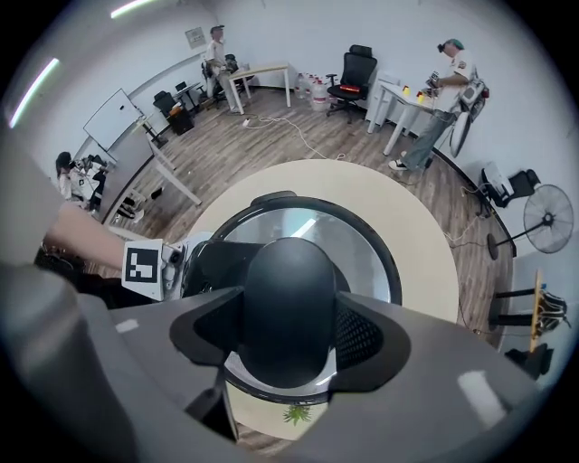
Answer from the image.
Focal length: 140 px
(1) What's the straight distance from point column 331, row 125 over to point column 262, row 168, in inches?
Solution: 53.1 inches.
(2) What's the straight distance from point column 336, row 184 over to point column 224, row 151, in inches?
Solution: 77.4 inches.
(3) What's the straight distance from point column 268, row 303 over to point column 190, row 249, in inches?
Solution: 7.9 inches.
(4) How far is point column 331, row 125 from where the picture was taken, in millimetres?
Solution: 1792 millimetres.
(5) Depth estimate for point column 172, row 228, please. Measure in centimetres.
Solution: 135.4 centimetres.
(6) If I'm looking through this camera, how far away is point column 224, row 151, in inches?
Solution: 69.7 inches.
